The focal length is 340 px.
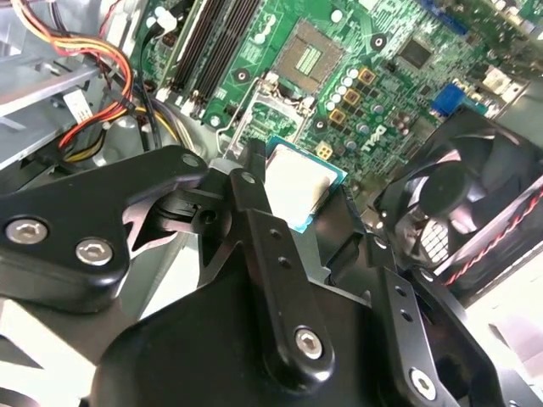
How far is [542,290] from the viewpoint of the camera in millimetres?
160

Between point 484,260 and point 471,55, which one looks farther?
point 471,55

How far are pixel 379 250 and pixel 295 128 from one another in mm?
188

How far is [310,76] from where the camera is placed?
26.1 centimetres

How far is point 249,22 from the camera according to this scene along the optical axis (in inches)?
9.55

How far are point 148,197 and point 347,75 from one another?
0.219 metres

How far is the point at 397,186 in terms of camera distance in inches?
9.75

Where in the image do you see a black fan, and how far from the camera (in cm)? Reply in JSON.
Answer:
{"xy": [458, 195], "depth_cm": 18.9}

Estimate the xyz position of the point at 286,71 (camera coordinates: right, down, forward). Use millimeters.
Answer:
(12, -101, 260)

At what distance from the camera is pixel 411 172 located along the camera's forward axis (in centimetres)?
24.4

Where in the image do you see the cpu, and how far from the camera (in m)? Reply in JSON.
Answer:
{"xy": [301, 181], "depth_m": 0.150}

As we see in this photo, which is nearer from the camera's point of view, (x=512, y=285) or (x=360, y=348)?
(x=360, y=348)

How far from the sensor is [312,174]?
14.9 centimetres

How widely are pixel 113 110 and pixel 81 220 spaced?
195 millimetres

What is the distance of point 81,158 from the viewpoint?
0.299 m

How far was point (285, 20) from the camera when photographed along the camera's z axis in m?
0.244

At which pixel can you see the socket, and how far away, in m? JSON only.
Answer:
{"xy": [310, 55], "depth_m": 0.253}

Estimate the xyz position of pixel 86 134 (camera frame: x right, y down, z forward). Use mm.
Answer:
(-163, -60, 296)

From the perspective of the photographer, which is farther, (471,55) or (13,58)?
(471,55)

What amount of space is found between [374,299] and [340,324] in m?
0.016
